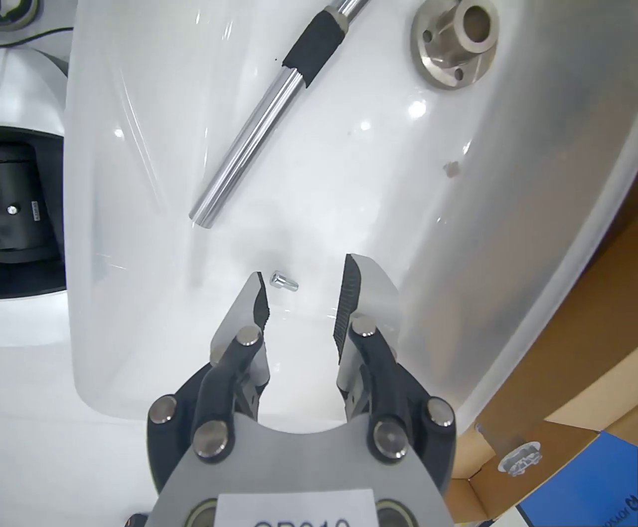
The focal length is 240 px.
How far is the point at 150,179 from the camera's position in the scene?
0.154 m

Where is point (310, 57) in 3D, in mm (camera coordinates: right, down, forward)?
(-1, -109, 128)

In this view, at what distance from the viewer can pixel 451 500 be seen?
0.317 metres

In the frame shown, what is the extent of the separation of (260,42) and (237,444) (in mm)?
187

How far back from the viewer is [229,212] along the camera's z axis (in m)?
0.169

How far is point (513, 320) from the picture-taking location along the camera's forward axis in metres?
0.108

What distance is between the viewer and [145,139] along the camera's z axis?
14.5 centimetres

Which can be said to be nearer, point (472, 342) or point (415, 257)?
point (472, 342)

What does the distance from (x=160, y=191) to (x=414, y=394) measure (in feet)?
0.587

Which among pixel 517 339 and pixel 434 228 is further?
pixel 434 228

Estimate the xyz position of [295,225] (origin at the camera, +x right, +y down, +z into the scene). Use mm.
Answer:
(-13, -22, 178)

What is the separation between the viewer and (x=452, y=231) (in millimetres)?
169

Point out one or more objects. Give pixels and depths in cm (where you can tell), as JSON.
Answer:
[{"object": "flanged metal hub", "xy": [457, 43], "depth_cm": 12.3}, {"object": "chrome rod", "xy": [259, 135], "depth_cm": 14.8}, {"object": "clear plastic bin", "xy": [499, 241]}, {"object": "tiny steel screw", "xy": [283, 283], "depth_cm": 18.9}]

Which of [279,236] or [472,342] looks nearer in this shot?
[472,342]

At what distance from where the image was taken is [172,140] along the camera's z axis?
147mm

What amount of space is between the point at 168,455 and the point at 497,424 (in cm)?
14.3

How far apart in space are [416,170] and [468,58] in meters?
0.070

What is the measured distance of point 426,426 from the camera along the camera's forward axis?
5.9cm
